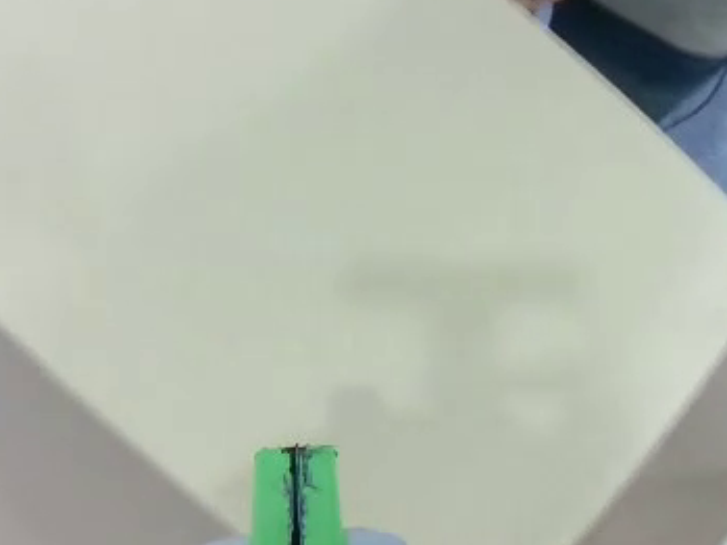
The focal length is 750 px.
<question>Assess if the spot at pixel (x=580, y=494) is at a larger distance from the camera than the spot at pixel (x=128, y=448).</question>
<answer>no</answer>
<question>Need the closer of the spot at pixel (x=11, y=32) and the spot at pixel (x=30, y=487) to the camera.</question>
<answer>The spot at pixel (x=11, y=32), I think.</answer>
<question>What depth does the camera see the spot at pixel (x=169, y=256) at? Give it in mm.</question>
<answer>Close to 256 millimetres.</answer>
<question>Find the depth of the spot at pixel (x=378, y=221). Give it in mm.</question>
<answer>Looks like 260 millimetres.</answer>
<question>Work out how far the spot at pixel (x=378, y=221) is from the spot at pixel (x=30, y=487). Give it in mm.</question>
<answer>Roughly 250 millimetres.</answer>
